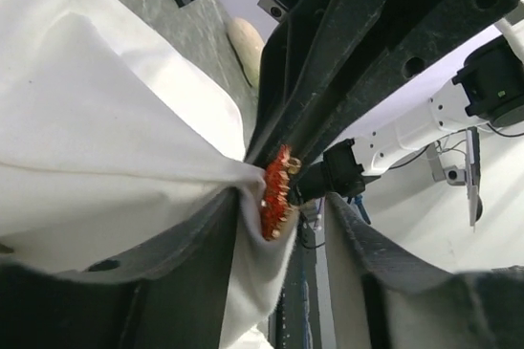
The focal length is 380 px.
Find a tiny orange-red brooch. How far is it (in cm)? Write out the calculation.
Pixel: (275, 208)
Opposite edges: (275, 238), (286, 145)
Size in pixels = sqrt((286 - 275)**2 + (238 - 145)**2) = 94 px
Real size ~ 3.5 cm
Depth = focal length * real size / size in pixels = 380 * 3.5 / 94 = 14.1 cm
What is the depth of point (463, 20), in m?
0.134
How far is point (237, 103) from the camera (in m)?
0.588
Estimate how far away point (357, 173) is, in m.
0.600
